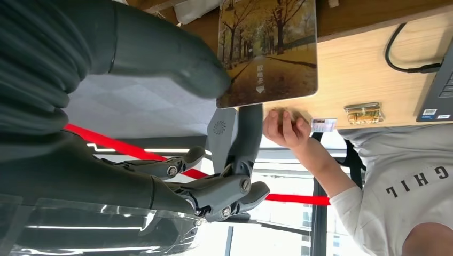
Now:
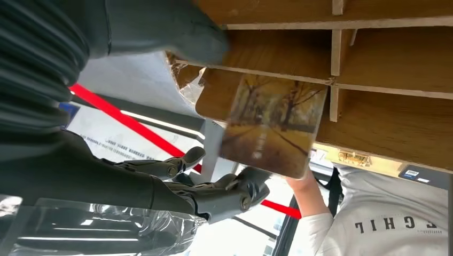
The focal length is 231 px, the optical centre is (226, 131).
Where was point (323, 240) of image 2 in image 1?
[359, 215]
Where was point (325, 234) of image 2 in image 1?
[359, 208]
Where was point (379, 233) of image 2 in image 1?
[414, 192]
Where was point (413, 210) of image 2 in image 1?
[442, 159]
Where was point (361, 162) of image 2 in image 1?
[374, 119]
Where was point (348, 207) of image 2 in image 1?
[374, 174]
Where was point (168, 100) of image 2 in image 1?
[166, 125]
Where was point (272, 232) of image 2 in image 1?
[303, 229]
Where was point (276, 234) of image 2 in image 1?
[308, 230]
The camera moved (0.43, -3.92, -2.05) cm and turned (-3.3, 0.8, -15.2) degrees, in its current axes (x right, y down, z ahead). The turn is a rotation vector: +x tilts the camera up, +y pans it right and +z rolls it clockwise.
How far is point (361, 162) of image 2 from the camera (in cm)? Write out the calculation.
Match in image 1: (374, 119)
Lens distortion: small
Corrected for the turn = (374, 119) rotated by (3.3, -0.8, 15.2) degrees = (369, 144)
Parallax in y = 144 − 162 = -18 px
Pixels from centre = 144 − 131 = 13 px
Depth = (focal length × move down − pixels from centre × move ahead) / parallax = (231 × (-3.92) − 13 × (-2.05)) / (-18) = (-905.52 − (-26.65)) / (-18) = -878.87 / (-18) = 48.8 cm
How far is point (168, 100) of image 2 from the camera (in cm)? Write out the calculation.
Match in image 1: (166, 125)
Lens distortion: small
Corrected for the turn = (166, 125) rotated by (3.3, -0.8, 15.2) degrees = (168, 96)
Parallax in y = 96 − 100 = -4 px, too small to triangulate
Depth ≈ 318.4 cm
